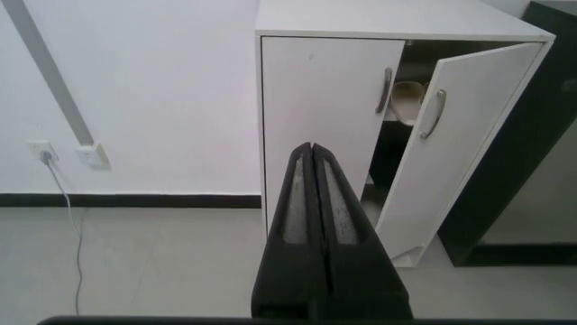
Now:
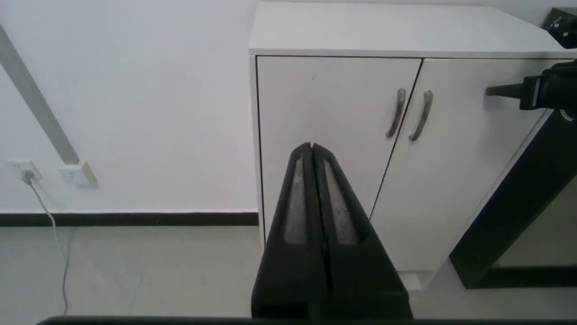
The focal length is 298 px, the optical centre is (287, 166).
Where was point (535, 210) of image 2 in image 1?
[515, 187]
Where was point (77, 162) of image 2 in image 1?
[91, 143]
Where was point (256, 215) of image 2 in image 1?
[259, 198]
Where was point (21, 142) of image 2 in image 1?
[41, 124]
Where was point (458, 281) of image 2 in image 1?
[446, 258]
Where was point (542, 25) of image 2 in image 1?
[522, 17]
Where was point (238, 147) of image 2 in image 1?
[242, 131]
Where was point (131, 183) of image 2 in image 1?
[141, 165]
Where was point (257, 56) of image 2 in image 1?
[262, 37]
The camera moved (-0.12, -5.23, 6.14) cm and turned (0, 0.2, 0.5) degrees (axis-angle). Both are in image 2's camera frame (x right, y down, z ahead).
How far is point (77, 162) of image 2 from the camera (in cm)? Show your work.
In image 1: (91, 143)
Lens distortion: small
Without the rotation = (91, 143) rotated by (0, -0.2, -0.5) degrees = (89, 145)
Parallax in y = 145 - 162 = -17 px
Pixels from centre = 145 - 166 = -21 px
Depth = (focal length × move down - pixels from centre × move ahead) / parallax = (298 × (-5.23) - (-21) × 6.14) / (-17) = (-1558.54 - (-128.94)) / (-17) = -1429.6 / (-17) = 84.1 cm
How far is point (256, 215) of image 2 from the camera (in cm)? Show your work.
In image 1: (259, 198)
Lens distortion: small
Without the rotation = (259, 198) rotated by (0, -0.2, -0.5) degrees = (258, 198)
Parallax in y = 198 - 215 = -17 px
Pixels from centre = 198 - 166 = 32 px
Depth = (focal length × move down - pixels from centre × move ahead) / parallax = (298 × (-5.23) - 32 × 6.14) / (-17) = (-1558.54 - 196.48) / (-17) = -1755.02 / (-17) = 103.2 cm
